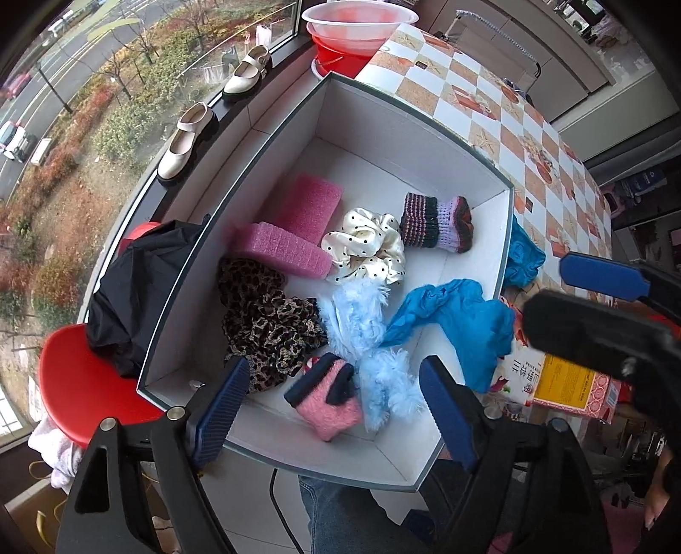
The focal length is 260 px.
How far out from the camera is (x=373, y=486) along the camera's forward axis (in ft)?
0.47

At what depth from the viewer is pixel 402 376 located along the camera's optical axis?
0.20 metres

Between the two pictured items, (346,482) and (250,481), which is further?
(250,481)

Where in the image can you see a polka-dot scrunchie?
[366, 252]

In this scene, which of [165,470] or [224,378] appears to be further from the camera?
[224,378]

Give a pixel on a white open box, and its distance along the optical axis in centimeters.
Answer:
(503, 239), 19.1 centimeters

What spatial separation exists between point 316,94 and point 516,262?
26.9cm

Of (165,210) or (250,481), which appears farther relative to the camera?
(250,481)

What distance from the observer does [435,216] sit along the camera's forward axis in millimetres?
230

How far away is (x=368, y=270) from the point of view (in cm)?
22.0

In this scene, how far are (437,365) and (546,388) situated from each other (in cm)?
28.7

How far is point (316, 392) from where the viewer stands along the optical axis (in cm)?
18.8

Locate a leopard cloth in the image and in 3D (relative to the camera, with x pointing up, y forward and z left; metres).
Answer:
(268, 315), at (-0.019, 0.197, 0.050)

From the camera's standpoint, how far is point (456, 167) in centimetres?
21.9

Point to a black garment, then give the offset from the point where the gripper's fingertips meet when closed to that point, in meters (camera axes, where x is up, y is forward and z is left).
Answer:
(136, 290), offset (0.036, 0.210, 0.323)

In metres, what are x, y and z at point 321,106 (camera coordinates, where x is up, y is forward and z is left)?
(0.182, 0.212, 0.012)

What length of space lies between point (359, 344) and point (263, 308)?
80mm

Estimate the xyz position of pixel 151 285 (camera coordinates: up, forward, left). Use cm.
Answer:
(0.9, 35.7, 30.1)

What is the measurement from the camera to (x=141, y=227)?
44.6 cm

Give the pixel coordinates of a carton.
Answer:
(570,384)

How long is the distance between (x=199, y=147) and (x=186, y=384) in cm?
68.1

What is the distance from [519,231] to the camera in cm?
24.7

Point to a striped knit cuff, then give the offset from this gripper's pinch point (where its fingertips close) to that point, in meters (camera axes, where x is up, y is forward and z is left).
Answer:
(443, 220), offset (0.101, 0.096, -0.104)
